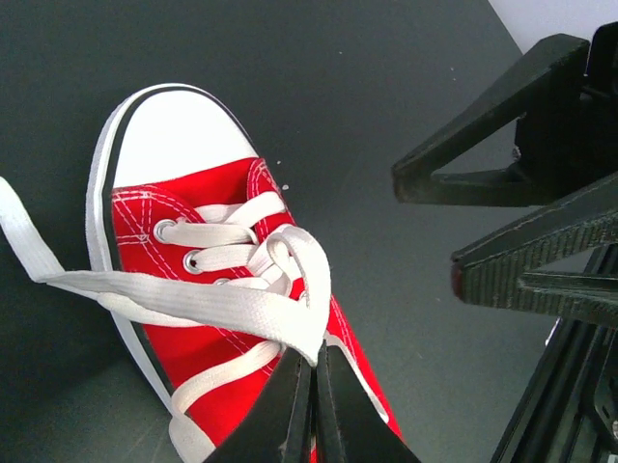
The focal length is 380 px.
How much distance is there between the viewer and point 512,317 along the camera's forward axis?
31.6 centimetres

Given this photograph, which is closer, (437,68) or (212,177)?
(212,177)

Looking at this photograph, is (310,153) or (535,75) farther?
(310,153)

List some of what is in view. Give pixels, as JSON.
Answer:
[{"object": "lace", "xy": [194, 302]}]

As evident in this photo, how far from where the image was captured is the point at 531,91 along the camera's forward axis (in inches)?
5.02

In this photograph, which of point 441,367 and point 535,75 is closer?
point 535,75

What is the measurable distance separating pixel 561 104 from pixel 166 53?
0.678 ft

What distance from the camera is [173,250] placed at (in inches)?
5.89

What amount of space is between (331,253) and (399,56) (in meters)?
0.233

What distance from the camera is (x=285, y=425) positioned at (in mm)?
56

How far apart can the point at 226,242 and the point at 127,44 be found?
14.3 centimetres

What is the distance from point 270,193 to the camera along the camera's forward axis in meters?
0.167

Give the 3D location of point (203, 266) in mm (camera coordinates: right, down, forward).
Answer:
(-43, 13, 151)

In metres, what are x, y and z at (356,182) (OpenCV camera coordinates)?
(0.033, -0.037, 0.271)

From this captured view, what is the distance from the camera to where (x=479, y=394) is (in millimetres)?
265

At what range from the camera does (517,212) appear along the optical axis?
379mm

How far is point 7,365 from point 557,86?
0.222 m

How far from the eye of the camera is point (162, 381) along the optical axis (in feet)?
0.466
